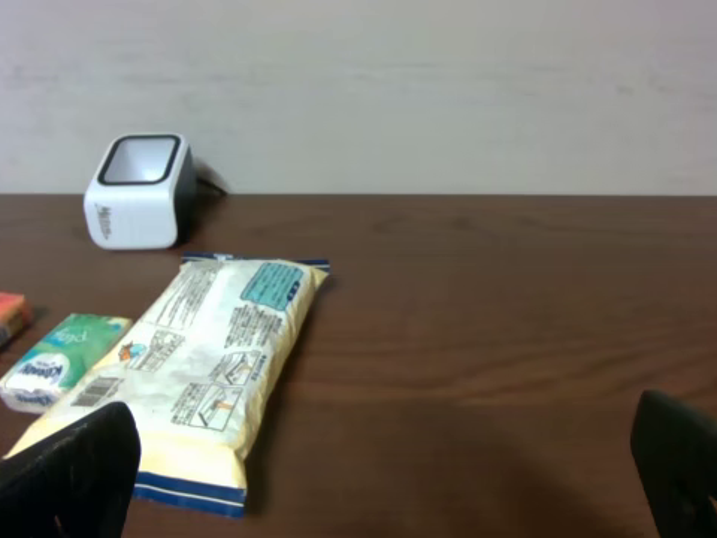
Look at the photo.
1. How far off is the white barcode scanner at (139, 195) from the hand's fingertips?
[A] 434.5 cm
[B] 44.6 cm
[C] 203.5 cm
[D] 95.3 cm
[B] 44.6 cm
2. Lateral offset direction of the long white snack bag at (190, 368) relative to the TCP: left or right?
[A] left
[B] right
[A] left
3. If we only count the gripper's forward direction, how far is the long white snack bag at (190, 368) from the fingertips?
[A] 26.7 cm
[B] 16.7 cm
[B] 16.7 cm
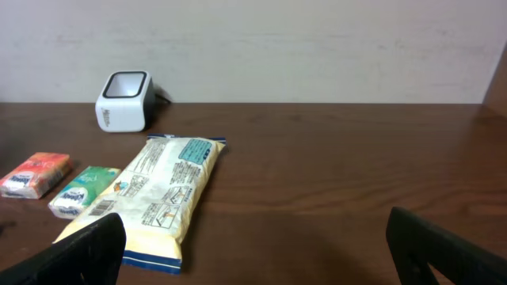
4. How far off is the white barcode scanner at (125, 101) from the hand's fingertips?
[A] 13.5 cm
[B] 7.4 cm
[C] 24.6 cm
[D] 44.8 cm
[D] 44.8 cm
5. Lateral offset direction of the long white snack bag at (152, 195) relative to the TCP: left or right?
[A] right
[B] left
[B] left
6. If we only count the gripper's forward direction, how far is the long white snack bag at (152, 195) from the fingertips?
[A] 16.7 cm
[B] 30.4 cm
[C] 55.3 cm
[A] 16.7 cm
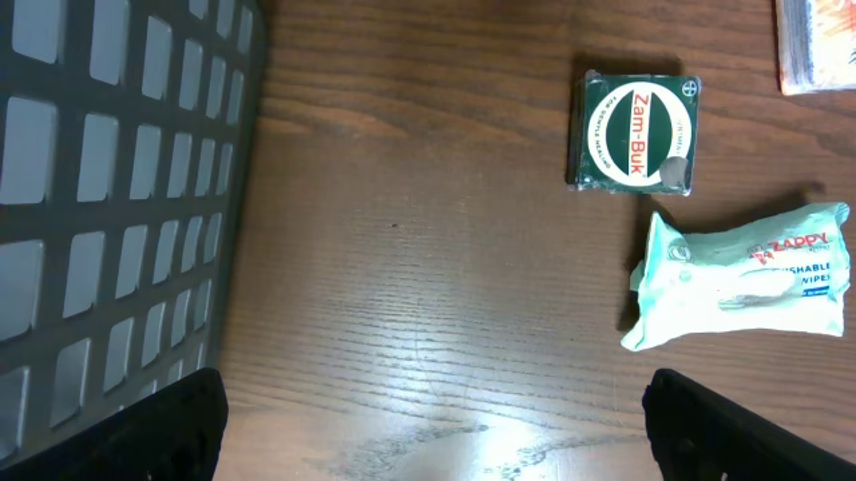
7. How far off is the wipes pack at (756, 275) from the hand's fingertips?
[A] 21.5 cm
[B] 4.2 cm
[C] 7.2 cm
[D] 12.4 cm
[A] 21.5 cm
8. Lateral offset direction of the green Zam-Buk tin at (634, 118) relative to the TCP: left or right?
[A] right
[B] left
[A] right
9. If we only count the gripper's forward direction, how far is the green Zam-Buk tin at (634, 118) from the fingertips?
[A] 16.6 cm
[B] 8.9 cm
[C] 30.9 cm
[A] 16.6 cm
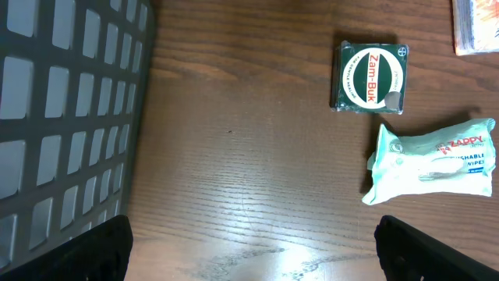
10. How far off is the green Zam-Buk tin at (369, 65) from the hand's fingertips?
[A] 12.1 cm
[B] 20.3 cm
[B] 20.3 cm
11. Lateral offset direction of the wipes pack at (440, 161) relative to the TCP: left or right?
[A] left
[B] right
[B] right
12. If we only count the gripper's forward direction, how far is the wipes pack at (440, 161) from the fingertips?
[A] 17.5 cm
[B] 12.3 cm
[B] 12.3 cm
